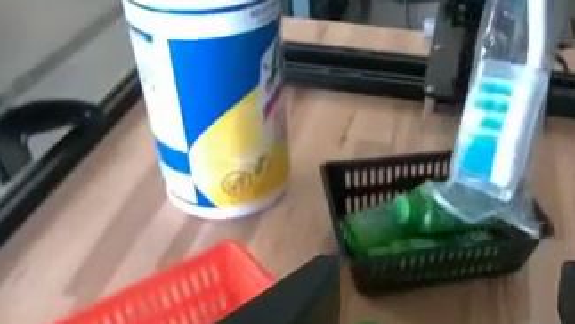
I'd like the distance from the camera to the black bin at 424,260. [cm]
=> 38.9 cm.
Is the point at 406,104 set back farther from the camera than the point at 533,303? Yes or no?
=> Yes.
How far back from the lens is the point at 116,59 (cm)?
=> 265.1 cm.
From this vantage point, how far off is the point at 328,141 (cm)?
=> 58.1 cm.
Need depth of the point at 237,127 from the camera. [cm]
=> 44.3 cm.
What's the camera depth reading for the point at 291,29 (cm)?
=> 78.0 cm.
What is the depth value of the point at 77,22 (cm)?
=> 297.3 cm.
